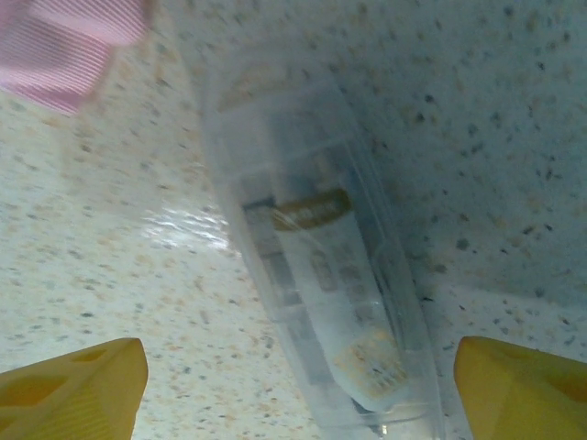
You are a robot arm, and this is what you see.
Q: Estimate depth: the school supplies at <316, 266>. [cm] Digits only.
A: 9.9
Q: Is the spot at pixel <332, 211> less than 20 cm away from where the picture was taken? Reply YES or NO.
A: YES
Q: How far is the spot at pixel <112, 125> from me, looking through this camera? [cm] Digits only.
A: 11.7
